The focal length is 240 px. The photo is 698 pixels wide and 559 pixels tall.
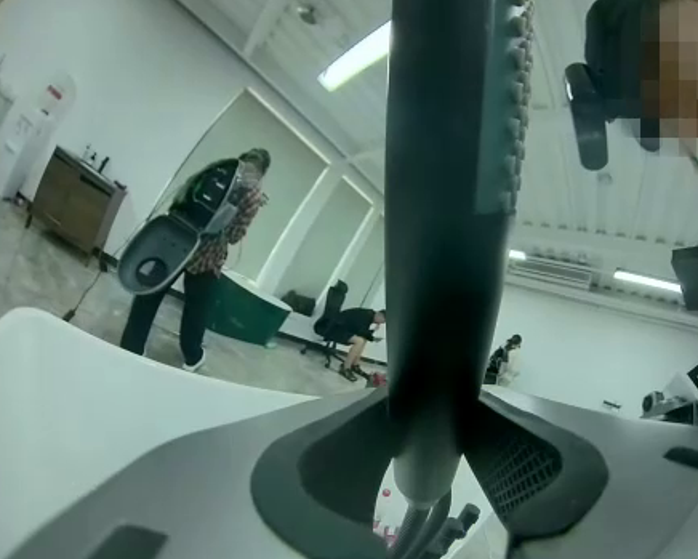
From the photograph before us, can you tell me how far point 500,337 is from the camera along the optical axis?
361.0cm

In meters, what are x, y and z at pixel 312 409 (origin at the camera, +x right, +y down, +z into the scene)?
(-0.017, 0.055, 0.100)

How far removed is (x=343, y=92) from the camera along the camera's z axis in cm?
242.6

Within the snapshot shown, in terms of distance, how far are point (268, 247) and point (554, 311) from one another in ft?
15.11

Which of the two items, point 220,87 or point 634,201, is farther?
point 220,87

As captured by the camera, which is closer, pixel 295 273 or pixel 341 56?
pixel 341 56

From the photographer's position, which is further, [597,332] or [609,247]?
[597,332]

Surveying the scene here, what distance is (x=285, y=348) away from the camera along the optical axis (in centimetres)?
325.2

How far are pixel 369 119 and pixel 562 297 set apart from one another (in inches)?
160.53

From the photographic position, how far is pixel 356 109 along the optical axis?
262.1cm

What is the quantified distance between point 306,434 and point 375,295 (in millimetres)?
4489

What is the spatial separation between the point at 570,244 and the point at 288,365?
3.71 meters

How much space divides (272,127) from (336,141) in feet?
2.95

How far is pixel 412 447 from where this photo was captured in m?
0.10

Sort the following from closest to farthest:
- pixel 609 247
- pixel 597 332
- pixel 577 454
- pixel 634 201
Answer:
pixel 577 454, pixel 634 201, pixel 609 247, pixel 597 332

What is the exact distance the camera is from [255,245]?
335.8cm

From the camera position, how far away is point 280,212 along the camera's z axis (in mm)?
3421

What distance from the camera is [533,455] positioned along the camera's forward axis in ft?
0.21

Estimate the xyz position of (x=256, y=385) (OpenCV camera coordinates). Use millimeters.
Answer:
(-791, 869, 1987)

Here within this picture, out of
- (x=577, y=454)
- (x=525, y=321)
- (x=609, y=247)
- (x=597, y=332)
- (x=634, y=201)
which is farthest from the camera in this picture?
(x=525, y=321)

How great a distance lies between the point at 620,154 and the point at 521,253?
2.17 m

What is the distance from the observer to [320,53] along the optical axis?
2.02 metres

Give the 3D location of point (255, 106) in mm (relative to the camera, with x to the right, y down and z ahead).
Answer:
(-1348, -2202, 2800)
